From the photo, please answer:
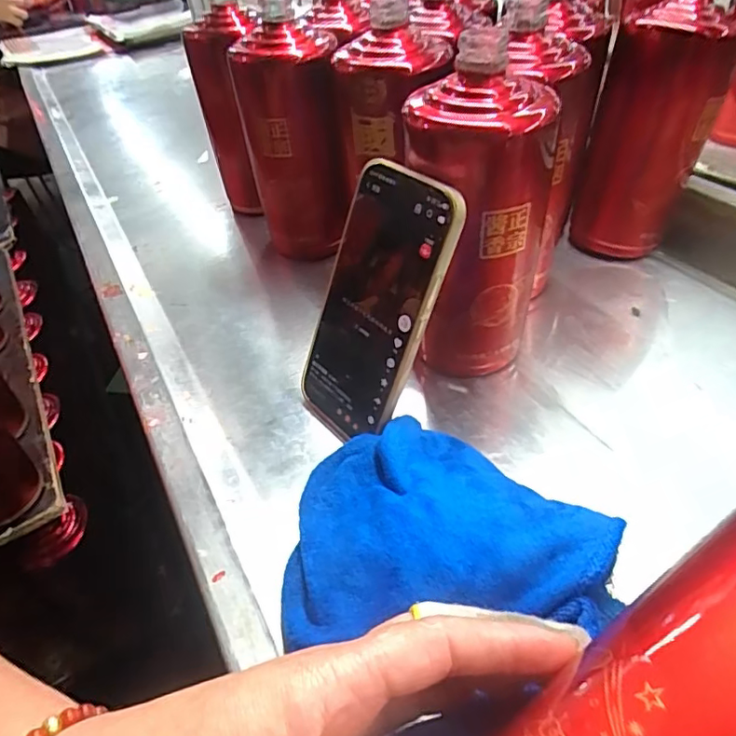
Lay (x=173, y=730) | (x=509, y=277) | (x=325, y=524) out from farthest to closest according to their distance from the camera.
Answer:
1. (x=509, y=277)
2. (x=325, y=524)
3. (x=173, y=730)

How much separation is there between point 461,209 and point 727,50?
0.242m

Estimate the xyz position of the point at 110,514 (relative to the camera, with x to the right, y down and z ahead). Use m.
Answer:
(-0.364, 0.207, 0.790)

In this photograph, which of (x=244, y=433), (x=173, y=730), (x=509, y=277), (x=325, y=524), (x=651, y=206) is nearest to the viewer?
(x=173, y=730)

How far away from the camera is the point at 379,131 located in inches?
14.98

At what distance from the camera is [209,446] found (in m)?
0.362

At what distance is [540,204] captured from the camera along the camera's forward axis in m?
0.329

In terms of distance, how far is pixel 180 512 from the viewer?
1.057ft

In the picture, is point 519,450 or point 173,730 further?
point 519,450

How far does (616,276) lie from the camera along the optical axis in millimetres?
454

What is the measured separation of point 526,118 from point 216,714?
10.83 inches

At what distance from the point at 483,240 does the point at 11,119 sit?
1298mm

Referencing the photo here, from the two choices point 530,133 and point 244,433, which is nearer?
point 530,133

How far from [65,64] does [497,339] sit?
108.1 centimetres

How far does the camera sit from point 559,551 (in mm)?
247

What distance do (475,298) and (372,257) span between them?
66mm

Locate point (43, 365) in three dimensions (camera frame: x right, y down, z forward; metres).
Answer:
(-0.455, -0.003, 0.784)

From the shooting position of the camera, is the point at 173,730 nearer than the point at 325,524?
Yes

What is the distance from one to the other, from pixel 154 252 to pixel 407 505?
5.208ft

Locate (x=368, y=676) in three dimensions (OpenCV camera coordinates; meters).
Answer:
(0.000, 0.093, 0.168)

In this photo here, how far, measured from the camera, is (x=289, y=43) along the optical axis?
42.1cm

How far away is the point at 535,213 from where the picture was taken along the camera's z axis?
0.332 m

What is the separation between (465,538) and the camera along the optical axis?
25.0 centimetres
